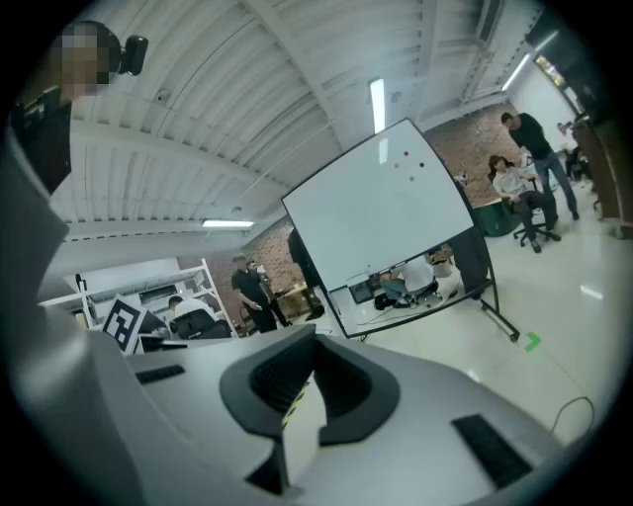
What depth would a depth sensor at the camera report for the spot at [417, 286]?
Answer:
1.52m
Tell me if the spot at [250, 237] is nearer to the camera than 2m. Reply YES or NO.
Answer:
NO
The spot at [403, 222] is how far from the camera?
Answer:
0.91m
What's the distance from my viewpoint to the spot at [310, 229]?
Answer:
1.19m
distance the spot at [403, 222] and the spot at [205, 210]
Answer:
3.34m
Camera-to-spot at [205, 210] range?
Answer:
2.56m
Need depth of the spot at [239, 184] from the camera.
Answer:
2.45m
